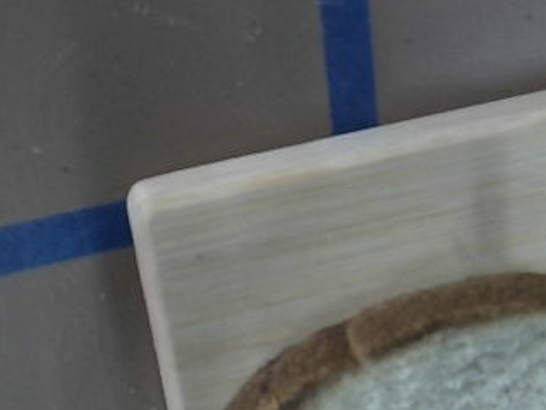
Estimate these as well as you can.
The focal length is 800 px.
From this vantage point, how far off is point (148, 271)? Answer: Estimated at 6 in.
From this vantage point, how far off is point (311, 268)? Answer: Estimated at 6 in.
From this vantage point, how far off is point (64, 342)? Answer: Estimated at 6 in.
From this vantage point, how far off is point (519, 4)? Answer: Estimated at 7 in.
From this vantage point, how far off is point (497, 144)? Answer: Estimated at 6 in.
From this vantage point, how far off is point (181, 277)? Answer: Estimated at 6 in.
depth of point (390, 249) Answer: Roughly 6 in from the viewpoint.
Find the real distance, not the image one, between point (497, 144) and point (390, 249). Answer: Around 1 in.
